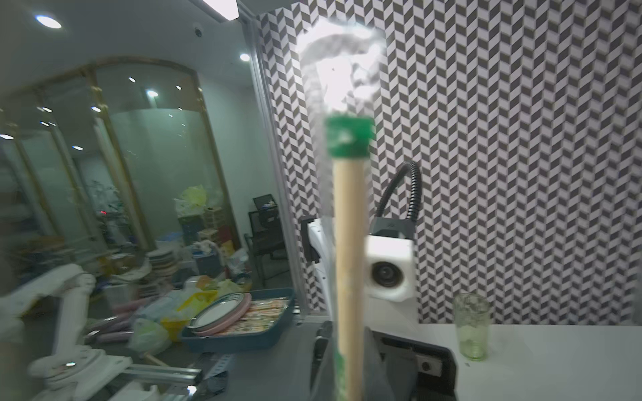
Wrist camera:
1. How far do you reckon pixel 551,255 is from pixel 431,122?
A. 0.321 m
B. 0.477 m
B
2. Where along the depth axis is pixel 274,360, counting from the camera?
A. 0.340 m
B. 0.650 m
B
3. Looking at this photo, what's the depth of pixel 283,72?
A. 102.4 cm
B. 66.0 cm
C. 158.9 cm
B
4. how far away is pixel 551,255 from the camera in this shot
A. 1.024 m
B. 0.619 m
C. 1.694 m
B
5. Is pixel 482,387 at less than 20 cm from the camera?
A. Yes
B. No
B
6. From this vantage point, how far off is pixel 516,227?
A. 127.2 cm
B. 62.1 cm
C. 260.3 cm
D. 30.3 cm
B
